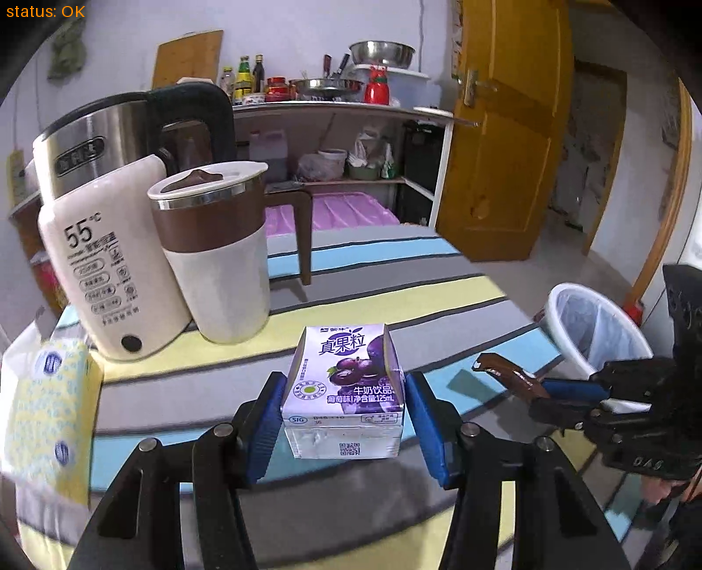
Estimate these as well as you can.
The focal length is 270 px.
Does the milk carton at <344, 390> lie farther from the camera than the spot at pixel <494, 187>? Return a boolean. False
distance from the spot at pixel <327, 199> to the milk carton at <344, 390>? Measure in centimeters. 102 cm
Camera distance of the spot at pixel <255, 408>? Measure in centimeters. 9 cm
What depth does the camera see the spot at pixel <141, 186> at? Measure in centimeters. 14 cm
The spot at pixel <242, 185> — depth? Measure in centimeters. 15 cm
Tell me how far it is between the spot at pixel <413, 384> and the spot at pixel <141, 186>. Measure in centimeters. 21 cm
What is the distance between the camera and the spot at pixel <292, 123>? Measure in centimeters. 96 cm
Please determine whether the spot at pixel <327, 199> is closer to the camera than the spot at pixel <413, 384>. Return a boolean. False
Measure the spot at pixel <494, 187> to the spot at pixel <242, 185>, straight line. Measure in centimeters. 132 cm
